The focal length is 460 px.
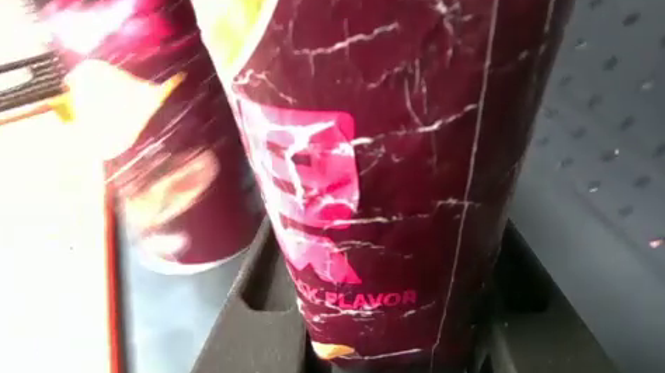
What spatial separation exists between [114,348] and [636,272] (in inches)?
12.12

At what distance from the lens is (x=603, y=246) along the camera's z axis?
11.20 inches

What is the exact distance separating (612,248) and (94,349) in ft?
1.03

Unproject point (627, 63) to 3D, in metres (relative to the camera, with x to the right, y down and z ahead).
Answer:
(0.171, -0.071, 0.255)

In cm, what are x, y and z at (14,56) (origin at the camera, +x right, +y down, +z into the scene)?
(-42.4, -17.4, 61.9)

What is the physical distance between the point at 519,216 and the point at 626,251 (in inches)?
2.69

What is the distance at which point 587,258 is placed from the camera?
283 millimetres

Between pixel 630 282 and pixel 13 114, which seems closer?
pixel 630 282

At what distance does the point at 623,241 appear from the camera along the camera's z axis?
0.905ft

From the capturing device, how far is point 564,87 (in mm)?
303

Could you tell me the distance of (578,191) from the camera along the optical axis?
0.998ft

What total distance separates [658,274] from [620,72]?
12.1cm

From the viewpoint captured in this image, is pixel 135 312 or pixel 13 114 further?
pixel 13 114

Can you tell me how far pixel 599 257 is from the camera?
0.28m

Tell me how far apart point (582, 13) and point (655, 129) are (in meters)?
0.09

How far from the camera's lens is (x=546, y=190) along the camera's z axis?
0.33 m

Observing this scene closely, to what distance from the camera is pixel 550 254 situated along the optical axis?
0.29 meters

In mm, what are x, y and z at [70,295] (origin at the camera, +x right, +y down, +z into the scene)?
(-163, 68, 289)

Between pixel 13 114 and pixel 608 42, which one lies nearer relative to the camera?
pixel 608 42

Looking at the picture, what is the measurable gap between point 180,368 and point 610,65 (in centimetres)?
30.3

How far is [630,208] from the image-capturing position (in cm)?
27.0
